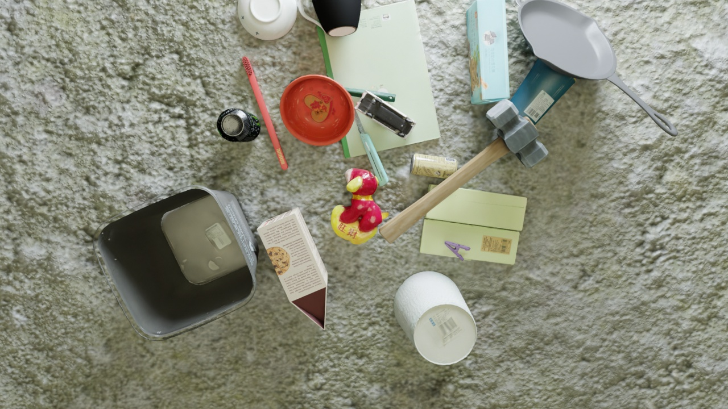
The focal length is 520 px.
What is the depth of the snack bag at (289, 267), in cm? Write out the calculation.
Opposite edges: (275, 216), (324, 328)
Actual size: about 21.8 cm
Size in pixels = sqrt((324 - 275)^2 + (328 - 216)^2) = 122 px
Distance from the camera = focal length * actual size / size in pixels = 520 * 21.8 / 122 = 92.9 cm
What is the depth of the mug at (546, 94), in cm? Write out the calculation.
Opposite edges: (552, 69), (521, 116)
Actual size: about 10.1 cm
Size in pixels = sqrt((552 - 521)^2 + (116 - 69)^2) = 56 px
Distance from the camera = focal length * actual size / size in pixels = 520 * 10.1 / 56 = 93.8 cm
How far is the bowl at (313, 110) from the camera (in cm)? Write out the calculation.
Opposite edges: (280, 111), (355, 111)
Actual size: about 13.1 cm
Size in pixels = 355 - 280 = 75 px
Distance from the camera = focal length * actual size / size in pixels = 520 * 13.1 / 75 = 90.8 cm
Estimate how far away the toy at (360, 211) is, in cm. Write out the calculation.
Opposite edges: (359, 168), (359, 244)
Actual size: about 13.7 cm
Size in pixels = 244 - 168 = 76 px
Distance from the camera = focal length * actual size / size in pixels = 520 * 13.7 / 76 = 93.7 cm
